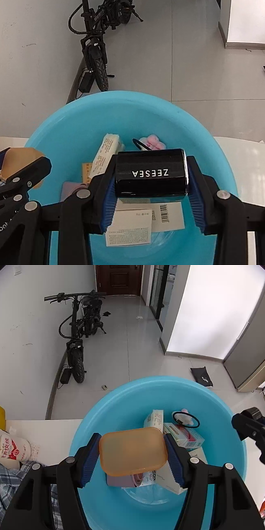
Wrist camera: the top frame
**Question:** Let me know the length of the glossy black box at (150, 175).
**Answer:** 4.0 cm

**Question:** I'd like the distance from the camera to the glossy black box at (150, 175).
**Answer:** 9.4 cm

